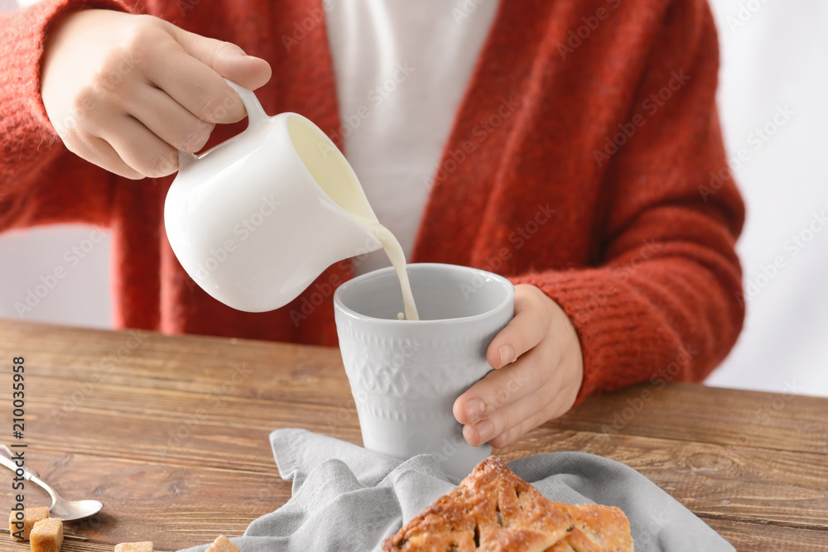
[request] Tell me the distance between the cup rim at 425,322 and the white ceramic pitcher at 267,210. Give it in metres. A rough figure will do. Format: JSON
[reply] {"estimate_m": 0.09}
[request] Not the pixel distance, the real one: how far is the gray ceramic cup at 420,356 from the point at 483,281, in metres? A rough figure will do. Format: JSON
[reply] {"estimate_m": 0.07}
[request] Please report the distance between the lens and the white ceramic pitcher. Give it in metres. A rough figure will do. Format: JSON
[reply] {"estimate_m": 0.45}
[request] I'm wondering how far the point at 223,471 is from the point at 45,397. Give it in metres. A rough figure will do. Format: JSON
[reply] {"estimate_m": 0.14}
[request] What distance separates the gray ceramic cup at 420,356 from the camera, in metres? A rough figure will do. Format: JSON
[reply] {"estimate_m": 0.47}
